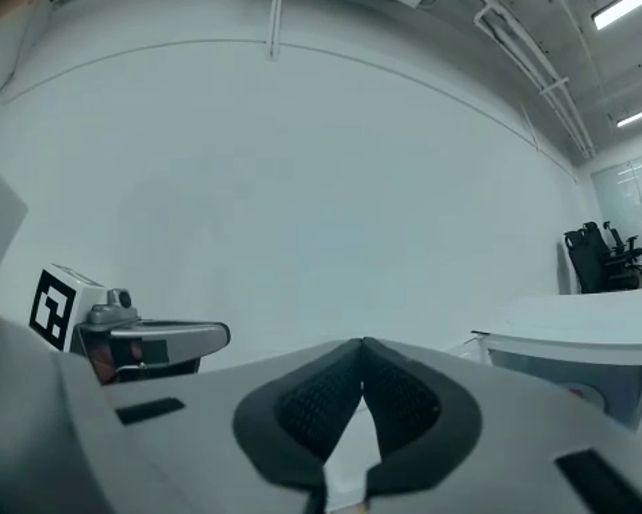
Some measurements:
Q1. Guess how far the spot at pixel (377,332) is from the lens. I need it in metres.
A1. 0.610 metres

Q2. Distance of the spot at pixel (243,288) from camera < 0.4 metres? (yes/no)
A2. No

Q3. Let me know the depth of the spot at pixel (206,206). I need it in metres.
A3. 0.543 metres

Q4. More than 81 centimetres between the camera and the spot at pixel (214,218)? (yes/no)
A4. No

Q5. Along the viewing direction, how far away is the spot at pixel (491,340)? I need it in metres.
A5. 0.281 metres

